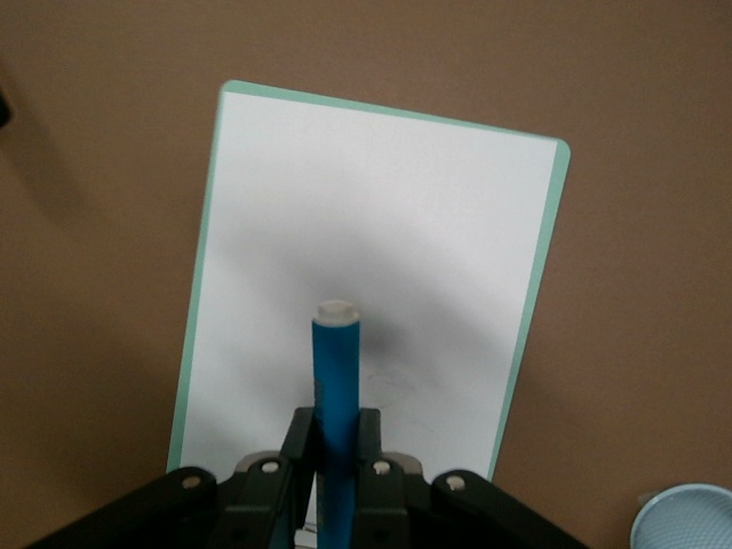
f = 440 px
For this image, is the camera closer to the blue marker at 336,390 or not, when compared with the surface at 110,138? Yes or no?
Yes.
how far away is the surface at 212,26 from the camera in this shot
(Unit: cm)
About 27.9 centimetres.
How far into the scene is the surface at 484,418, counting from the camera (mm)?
About 291 millimetres.
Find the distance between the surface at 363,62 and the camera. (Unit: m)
About 0.275 metres.
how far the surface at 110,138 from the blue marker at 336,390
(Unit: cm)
About 25.4 centimetres.
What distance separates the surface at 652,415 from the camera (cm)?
About 28.5 centimetres.
